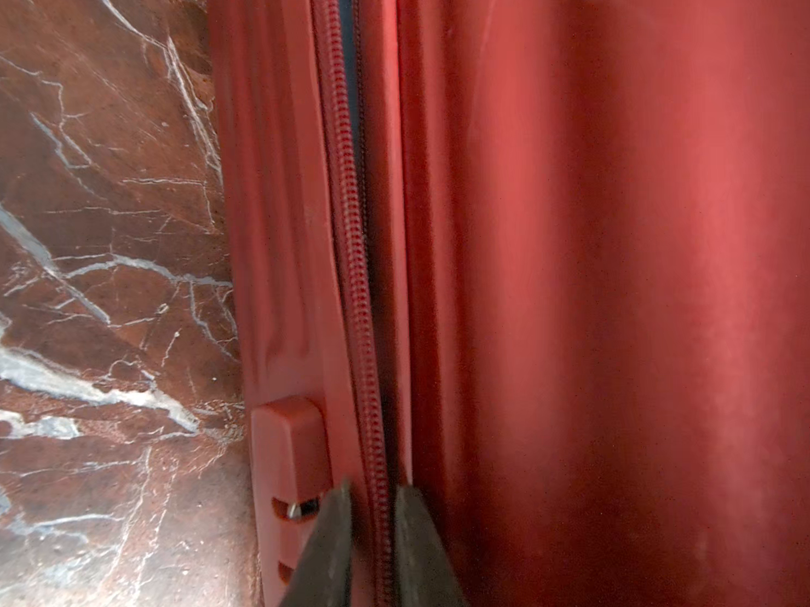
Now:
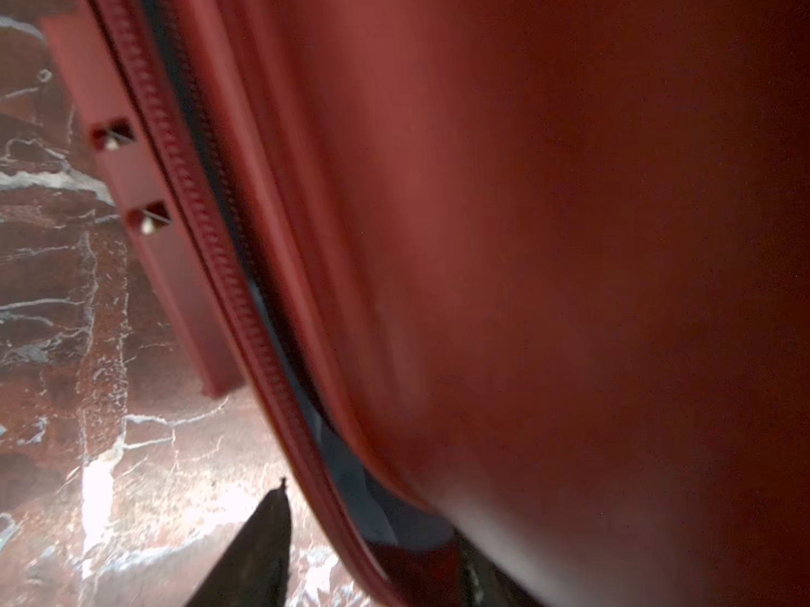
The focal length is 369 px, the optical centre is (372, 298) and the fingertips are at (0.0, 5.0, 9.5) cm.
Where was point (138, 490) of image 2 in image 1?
out of view
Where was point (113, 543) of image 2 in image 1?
out of view
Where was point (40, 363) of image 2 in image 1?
[61, 585]
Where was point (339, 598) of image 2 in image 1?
out of view
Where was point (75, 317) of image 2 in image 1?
[111, 534]
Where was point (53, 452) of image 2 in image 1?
out of view
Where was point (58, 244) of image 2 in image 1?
[121, 459]
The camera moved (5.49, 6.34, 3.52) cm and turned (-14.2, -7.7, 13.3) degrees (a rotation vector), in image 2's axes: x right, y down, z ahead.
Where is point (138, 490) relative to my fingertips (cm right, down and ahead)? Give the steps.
Match in image 1: out of view, so can't triangulate
Depth by eye ≈ 16.2 cm
Right of the camera ≈ -10.3 cm
Down from the camera ≈ 7.9 cm
Offset = (right, down, depth) - fingertips = (-10.3, 7.9, 16.2) - (0.0, 5.0, 9.5) = (-10.3, 2.9, 6.7) cm
Between the fingers? no
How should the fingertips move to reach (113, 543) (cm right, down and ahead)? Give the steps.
Match in image 1: out of view, so can't triangulate
Depth by eye ≈ 15.7 cm
Right of the camera ≈ -11.1 cm
Down from the camera ≈ 9.8 cm
Offset = (right, down, depth) - fingertips = (-11.1, 9.8, 15.7) - (0.0, 5.0, 9.5) = (-11.1, 4.8, 6.2) cm
Between the fingers? no
